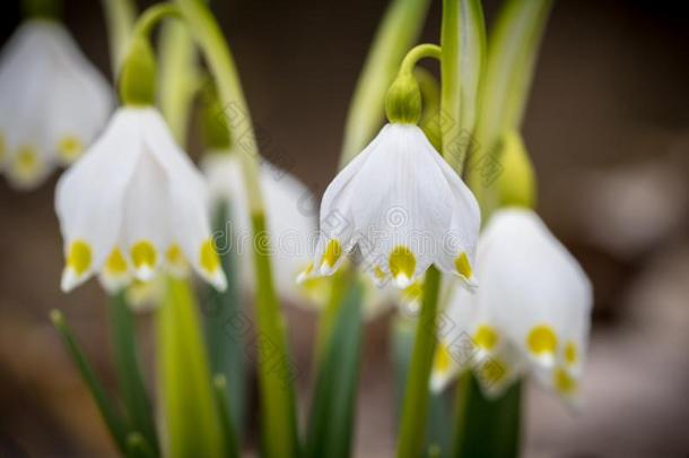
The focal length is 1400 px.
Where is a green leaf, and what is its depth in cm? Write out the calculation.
Pixel: (227, 321)
Opposite edges: (220, 201), (238, 434)
Apparent size = sqrt((238 - 220)^2 + (434 - 201)^2) = 234 px
Physical size: about 3.8 cm
Depth = focal length * physical size / apparent size = 1400 * 3.8 / 234 = 22.7 cm
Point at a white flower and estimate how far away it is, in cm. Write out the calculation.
Pixel: (520, 310)
Opposite edges: (497, 394), (538, 217)
Apparent size = sqrt((538 - 497)^2 + (394 - 217)^2) = 182 px
Physical size: about 2.4 cm
Depth = focal length * physical size / apparent size = 1400 * 2.4 / 182 = 18.5 cm
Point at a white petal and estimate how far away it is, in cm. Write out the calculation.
Pixel: (96, 196)
Opposite edges: (67, 288), (123, 110)
Apparent size = sqrt((123 - 67)^2 + (288 - 110)^2) = 187 px
Physical size: about 2.3 cm
Depth = focal length * physical size / apparent size = 1400 * 2.3 / 187 = 17.2 cm
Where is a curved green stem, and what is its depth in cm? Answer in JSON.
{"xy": [419, 55], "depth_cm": 16.4}
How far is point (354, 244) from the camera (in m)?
0.16
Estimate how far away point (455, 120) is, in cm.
16.8
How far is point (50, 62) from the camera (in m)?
0.22
